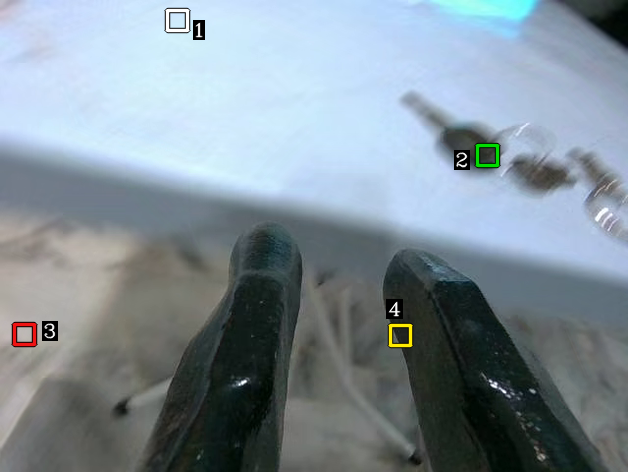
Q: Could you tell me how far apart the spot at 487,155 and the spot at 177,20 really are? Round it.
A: 22 centimetres.
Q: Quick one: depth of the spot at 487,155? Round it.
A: 23 centimetres.
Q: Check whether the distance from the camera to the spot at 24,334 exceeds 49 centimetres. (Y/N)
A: Y.
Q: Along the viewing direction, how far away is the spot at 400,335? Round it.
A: 9 centimetres.
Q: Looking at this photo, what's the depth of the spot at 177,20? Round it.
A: 27 centimetres.
